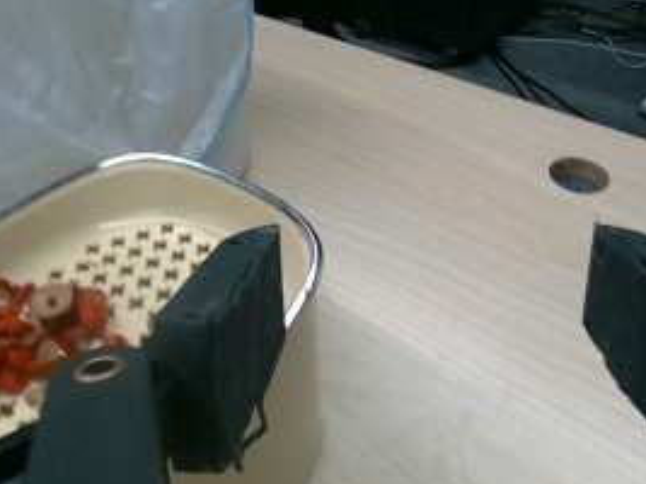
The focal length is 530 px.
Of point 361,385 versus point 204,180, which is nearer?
point 204,180

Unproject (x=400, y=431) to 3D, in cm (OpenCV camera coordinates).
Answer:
(4.2, 10.2, 28.3)

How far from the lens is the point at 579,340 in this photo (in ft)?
1.014

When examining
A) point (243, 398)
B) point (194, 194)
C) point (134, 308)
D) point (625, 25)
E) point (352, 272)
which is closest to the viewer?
point (243, 398)

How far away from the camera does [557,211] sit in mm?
389

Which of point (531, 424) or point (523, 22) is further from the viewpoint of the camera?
point (523, 22)

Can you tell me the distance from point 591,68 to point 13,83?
1888 millimetres

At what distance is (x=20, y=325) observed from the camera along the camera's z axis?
216 millimetres

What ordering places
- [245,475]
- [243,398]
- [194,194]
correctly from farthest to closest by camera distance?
[194,194] → [245,475] → [243,398]

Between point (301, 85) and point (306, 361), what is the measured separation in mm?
405

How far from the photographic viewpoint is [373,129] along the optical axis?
490 millimetres

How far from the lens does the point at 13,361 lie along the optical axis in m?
0.209

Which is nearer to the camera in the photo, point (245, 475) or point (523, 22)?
point (245, 475)

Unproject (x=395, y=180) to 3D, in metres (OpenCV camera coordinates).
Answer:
(0.061, -0.052, 0.434)

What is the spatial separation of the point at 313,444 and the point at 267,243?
0.644 ft

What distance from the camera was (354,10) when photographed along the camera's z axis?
1.828 meters

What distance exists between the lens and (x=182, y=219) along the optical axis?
0.863 feet

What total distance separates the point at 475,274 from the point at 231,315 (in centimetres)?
30.6

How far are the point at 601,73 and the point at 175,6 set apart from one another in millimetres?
1805

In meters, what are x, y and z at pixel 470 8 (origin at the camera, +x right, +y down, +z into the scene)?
(0.481, -0.762, 1.642)

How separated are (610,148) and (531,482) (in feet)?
1.032

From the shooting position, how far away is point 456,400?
29.2 centimetres

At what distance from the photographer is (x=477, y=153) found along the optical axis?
1.480 ft
